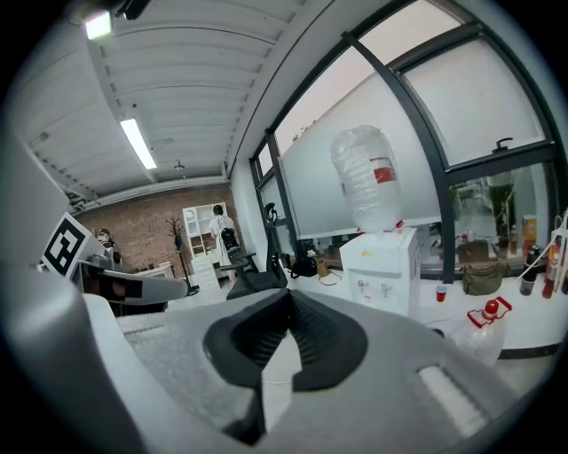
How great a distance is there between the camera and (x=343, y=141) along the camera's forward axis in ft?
1.620

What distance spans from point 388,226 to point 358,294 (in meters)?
0.364

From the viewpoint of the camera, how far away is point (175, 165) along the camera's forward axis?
2315mm

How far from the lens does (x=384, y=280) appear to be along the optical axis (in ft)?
1.516

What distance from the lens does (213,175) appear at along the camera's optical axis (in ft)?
10.251

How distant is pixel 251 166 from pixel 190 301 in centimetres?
303.8

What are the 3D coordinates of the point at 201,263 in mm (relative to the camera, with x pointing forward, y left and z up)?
(2406, 1714, -804)

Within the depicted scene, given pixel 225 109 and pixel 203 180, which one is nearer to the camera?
pixel 225 109

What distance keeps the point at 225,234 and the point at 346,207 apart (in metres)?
1.977

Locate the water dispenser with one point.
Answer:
(388, 265)

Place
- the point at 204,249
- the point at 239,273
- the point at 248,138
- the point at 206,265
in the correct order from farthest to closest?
the point at 204,249 > the point at 206,265 > the point at 248,138 > the point at 239,273

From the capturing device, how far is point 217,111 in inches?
60.99

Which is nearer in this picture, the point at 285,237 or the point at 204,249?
the point at 285,237

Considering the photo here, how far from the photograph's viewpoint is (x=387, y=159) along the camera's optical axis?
43.7cm

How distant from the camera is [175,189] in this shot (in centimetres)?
267.5

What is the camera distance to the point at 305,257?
1587mm

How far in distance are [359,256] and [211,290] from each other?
2.907m

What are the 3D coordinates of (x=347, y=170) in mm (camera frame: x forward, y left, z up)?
(521, -261, 229)

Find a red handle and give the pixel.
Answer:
(474, 317)
